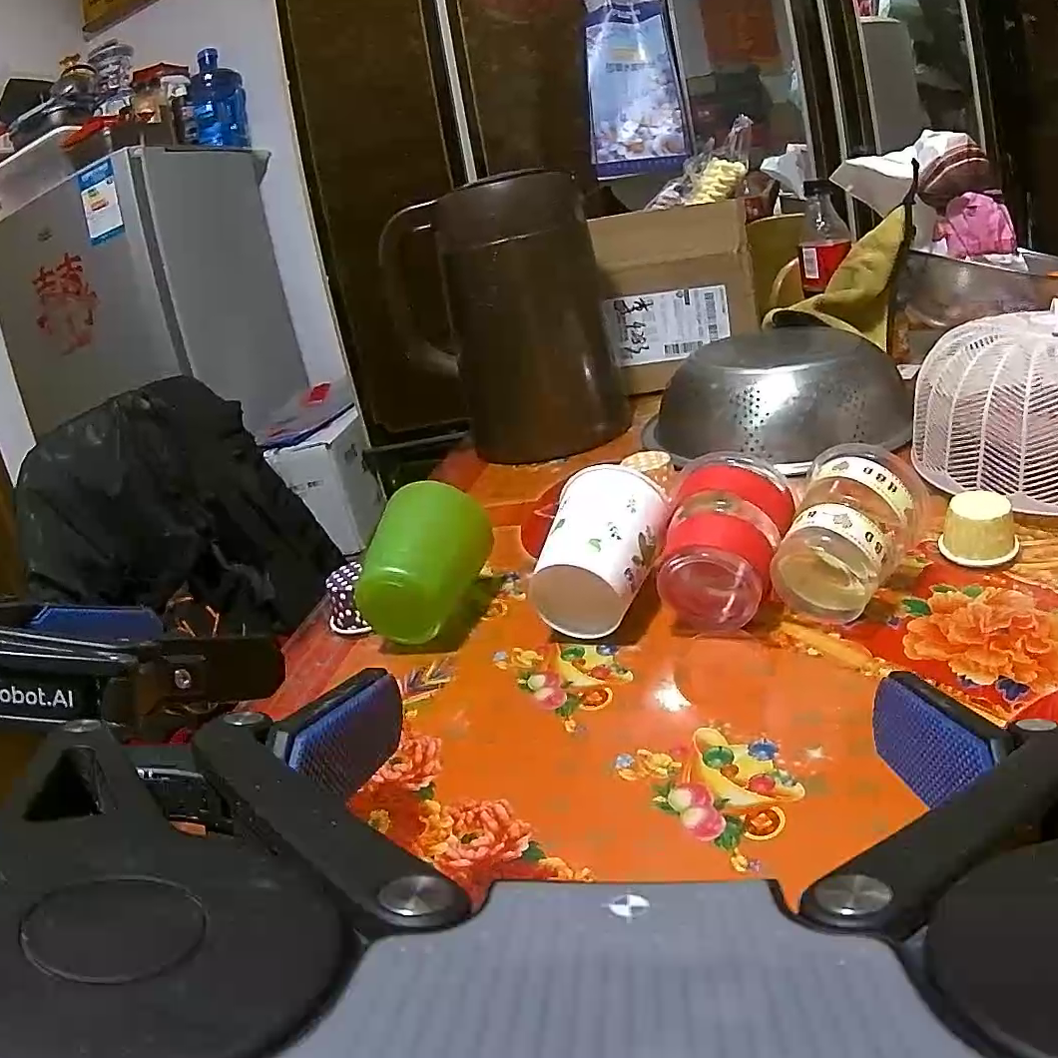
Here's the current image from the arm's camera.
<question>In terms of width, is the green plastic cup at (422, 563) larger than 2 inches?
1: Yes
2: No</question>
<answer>1</answer>
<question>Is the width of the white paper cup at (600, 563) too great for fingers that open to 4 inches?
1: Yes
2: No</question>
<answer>2</answer>
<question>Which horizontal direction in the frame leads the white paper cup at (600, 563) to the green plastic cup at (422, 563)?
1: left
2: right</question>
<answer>1</answer>
